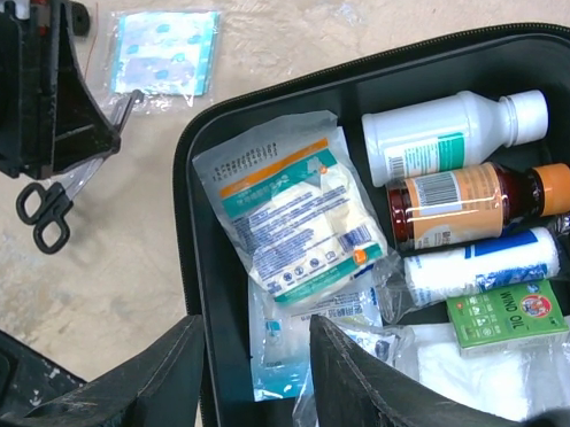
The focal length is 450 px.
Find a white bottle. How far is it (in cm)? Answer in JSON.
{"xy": [445, 133], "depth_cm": 25.5}
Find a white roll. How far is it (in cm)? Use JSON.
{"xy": [491, 264], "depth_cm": 25.5}
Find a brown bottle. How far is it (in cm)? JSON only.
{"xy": [464, 204], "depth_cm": 25.1}
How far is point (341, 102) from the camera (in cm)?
26.4
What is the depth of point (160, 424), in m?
0.087
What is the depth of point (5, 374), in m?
0.392
